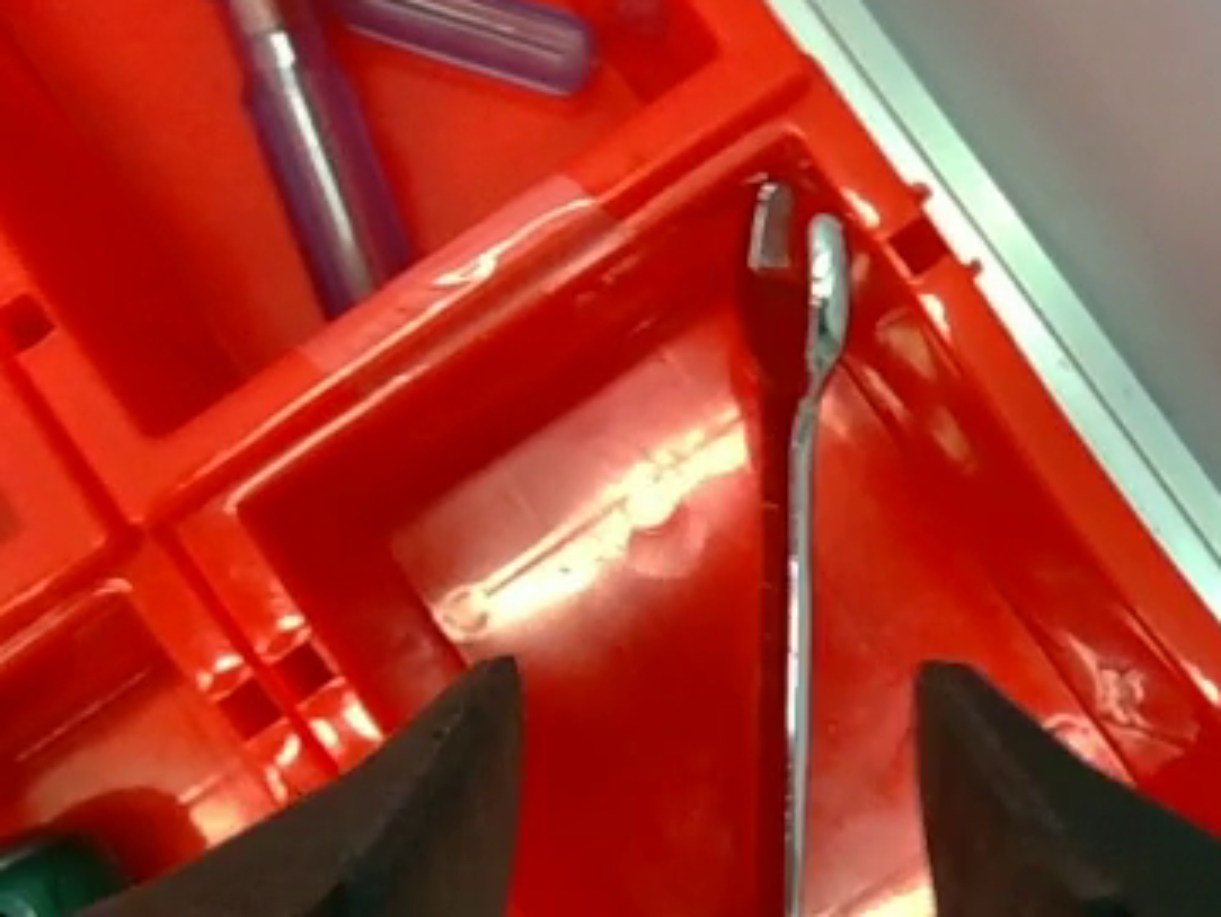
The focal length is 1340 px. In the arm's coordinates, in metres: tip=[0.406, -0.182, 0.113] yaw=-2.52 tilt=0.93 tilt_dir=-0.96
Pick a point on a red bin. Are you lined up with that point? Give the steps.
Red bin: at (147, 488)
Spot straight below the gripper: (714, 663)
Gap right in the image ≈ -0.081 m
Gap up in the image ≈ 0.028 m
Image right, in the arm's axes = (cos(yaw), sin(yaw)) = (cos(-2.52), sin(-2.52)) = (-0.813, -0.582)
Image up, in the arm's axes = (-sin(yaw), cos(yaw)) = (0.582, -0.813)
Move = gap right · image right + gap up · image up = -0.081 · (-0.813, -0.582) + 0.028 · (0.582, -0.813) = (0.082, 0.024) m
Target = tip + move = (0.406, -0.182) + (0.082, 0.024) = (0.488, -0.158) m
Length of the move = √(0.082² + 0.024²) = 0.085 m
Lined up (within 0.02 m)? 0.085 ≥ 0.02, so no
